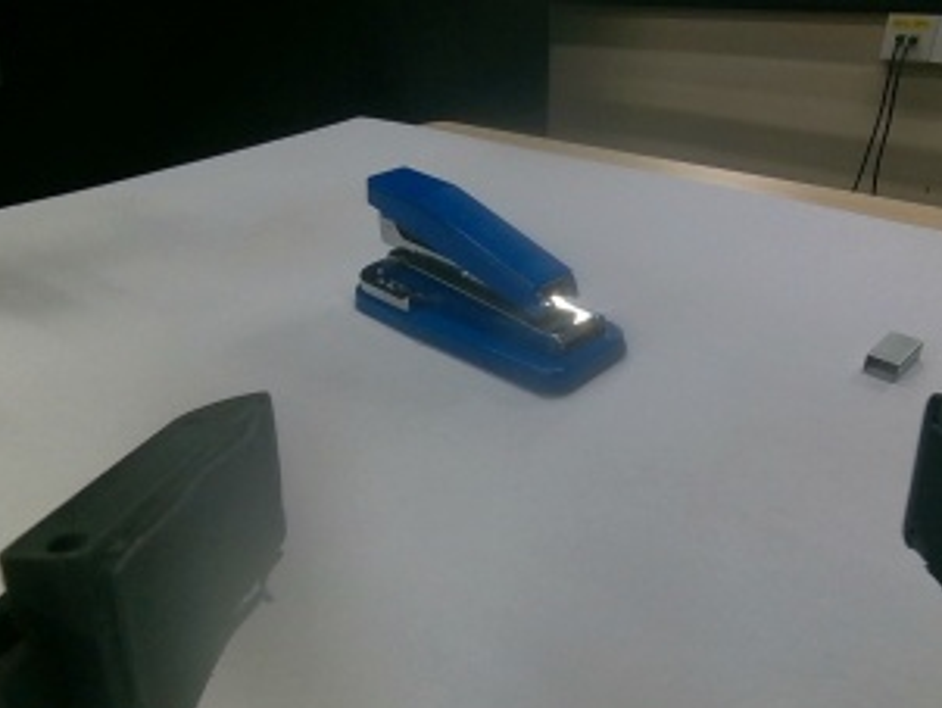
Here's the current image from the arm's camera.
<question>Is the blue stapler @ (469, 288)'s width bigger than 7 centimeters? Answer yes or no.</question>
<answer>no</answer>
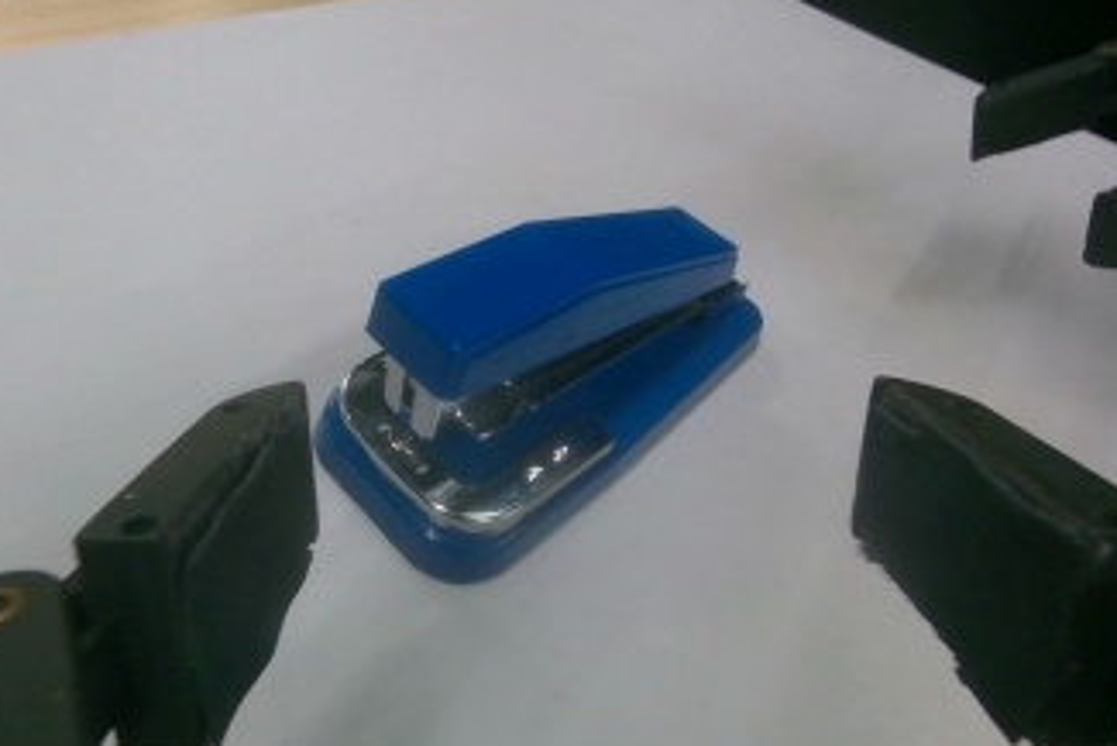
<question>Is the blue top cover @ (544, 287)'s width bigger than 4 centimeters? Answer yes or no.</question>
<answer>no</answer>
